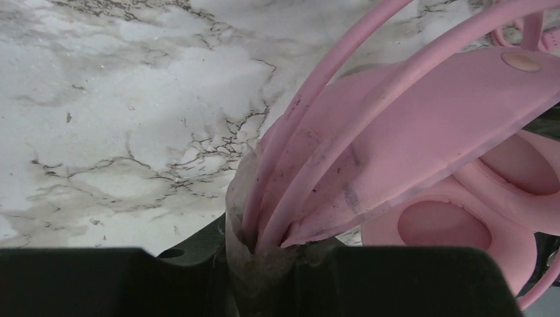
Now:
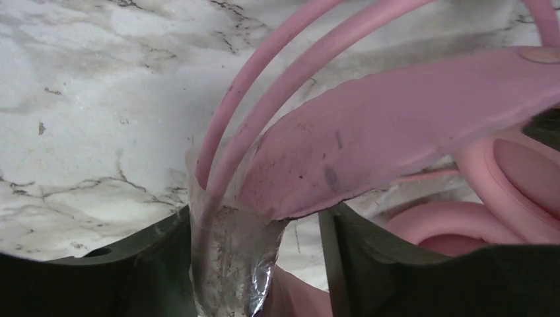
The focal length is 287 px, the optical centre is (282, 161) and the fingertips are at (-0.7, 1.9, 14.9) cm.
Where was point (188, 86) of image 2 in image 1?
[178, 76]
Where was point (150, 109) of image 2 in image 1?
[151, 96]
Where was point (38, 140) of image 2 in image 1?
[66, 127]
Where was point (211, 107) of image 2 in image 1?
[197, 92]
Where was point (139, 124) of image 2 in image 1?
[142, 109]
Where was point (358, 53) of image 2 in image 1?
[306, 43]
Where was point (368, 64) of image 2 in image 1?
[315, 50]
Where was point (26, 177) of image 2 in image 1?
[55, 160]
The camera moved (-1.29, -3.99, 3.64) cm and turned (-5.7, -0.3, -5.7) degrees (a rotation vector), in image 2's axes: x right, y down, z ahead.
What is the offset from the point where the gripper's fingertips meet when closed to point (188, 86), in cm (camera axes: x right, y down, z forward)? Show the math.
Same point in image 1: (178, 76)
Lens distortion: small
Corrected for the turn = (178, 76) rotated by (5.7, 0.3, 5.7) degrees = (187, 34)
Disparity in y = 34 - 86 = -52 px
Pixels from centre = 34 - 161 = -127 px
Depth = (focal length * move down - pixels from centre * move ahead) / disparity = (287 * (-3.99) - (-127) * 3.64) / (-52) = (-1145.13 - (-462.28)) / (-52) = -682.85 / (-52) = 13.1 cm
Right of the camera = (x - centre x) * depth / focal length = (188 - 282) * 13.1 / 287 = -4.3 cm
Down from the camera = (y - centre y) * depth / focal length = (86 - 161) * 13.1 / 287 = -3.4 cm
From the fingertips = (right, down, depth) - fingertips = (-4.3, -3.4, 13.1) - (-0.7, 1.9, 14.9) = (-3.6, -5.3, -1.8) cm
Would closing now pinch that exact spot? no
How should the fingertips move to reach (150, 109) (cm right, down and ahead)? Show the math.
Same point in image 1: (151, 96)
Lens distortion: small
Corrected for the turn = (151, 96) rotated by (5.7, 0.3, 5.7) degrees = (158, 52)
Disparity in y = 52 - 109 = -57 px
Pixels from centre = 52 - 161 = -109 px
Depth = (focal length * move down - pixels from centre * move ahead) / disparity = (287 * (-3.99) - (-109) * 3.64) / (-57) = (-1145.13 - (-396.76)) / (-57) = -748.37 / (-57) = 13.1 cm
Right of the camera = (x - centre x) * depth / focal length = (150 - 282) * 13.1 / 287 = -6.0 cm
Down from the camera = (y - centre y) * depth / focal length = (109 - 161) * 13.1 / 287 = -2.4 cm
From the fingertips = (right, down, depth) - fingertips = (-6.0, -2.4, 13.1) - (-0.7, 1.9, 14.9) = (-5.3, -4.3, -1.8) cm
Would closing now pinch that exact spot? no
